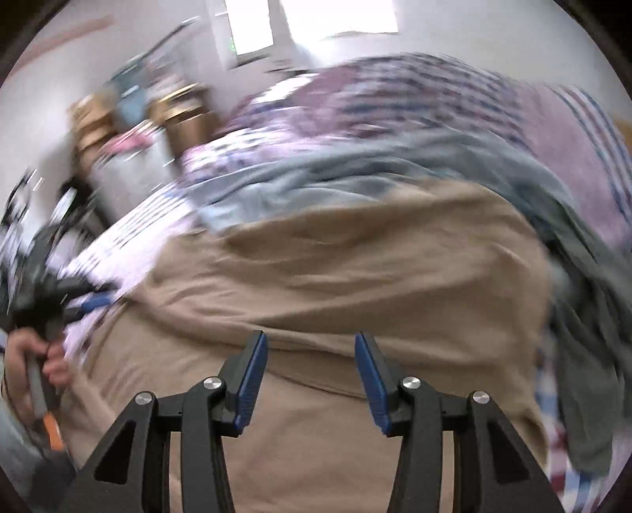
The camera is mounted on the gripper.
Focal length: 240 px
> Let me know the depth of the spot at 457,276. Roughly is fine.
Approx. 18 cm
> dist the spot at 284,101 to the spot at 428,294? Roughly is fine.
Approx. 78 cm
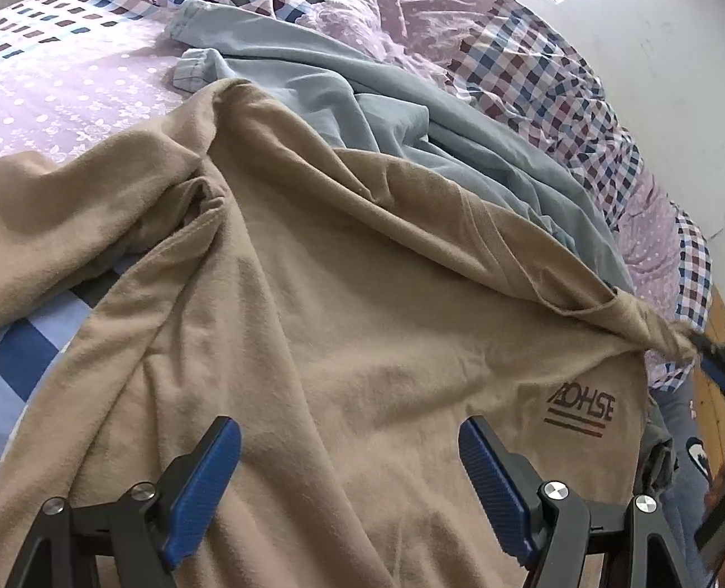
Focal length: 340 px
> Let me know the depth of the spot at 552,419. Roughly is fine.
Approx. 22 cm
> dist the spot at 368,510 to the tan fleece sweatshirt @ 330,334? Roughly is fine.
Approx. 9 cm
